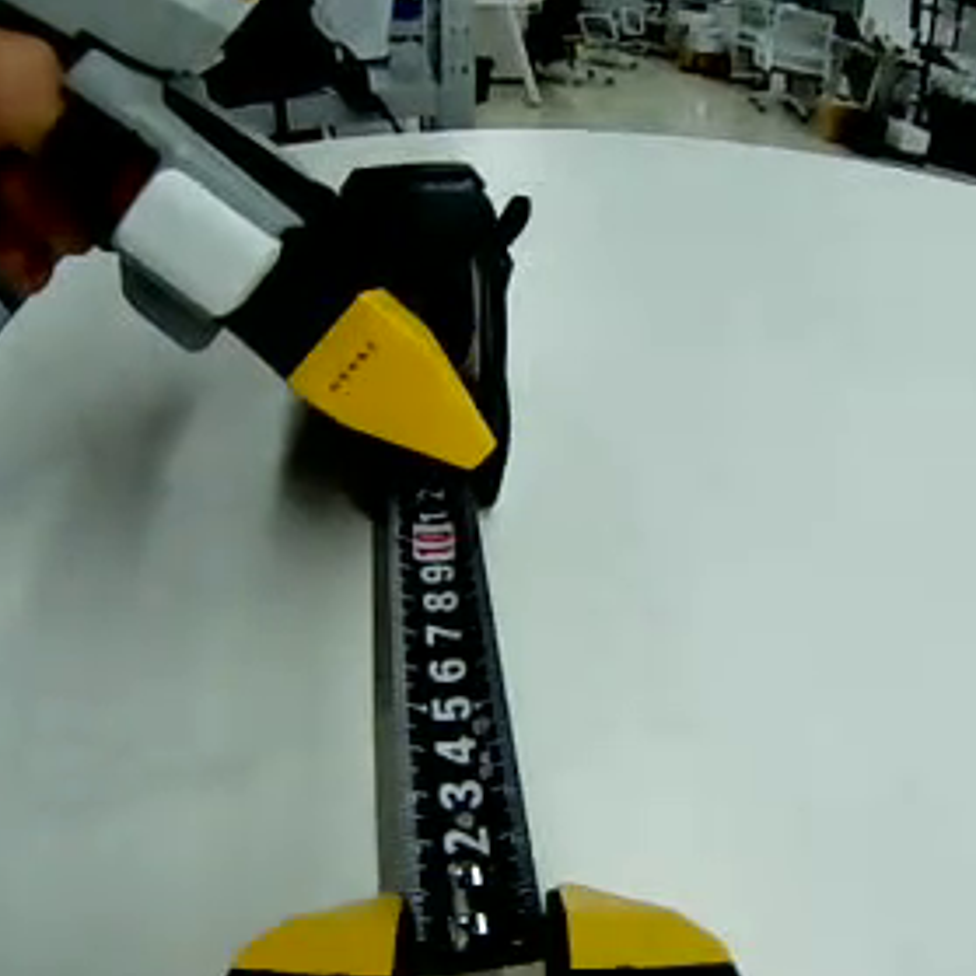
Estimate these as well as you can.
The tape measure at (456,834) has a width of 2.8 cm.
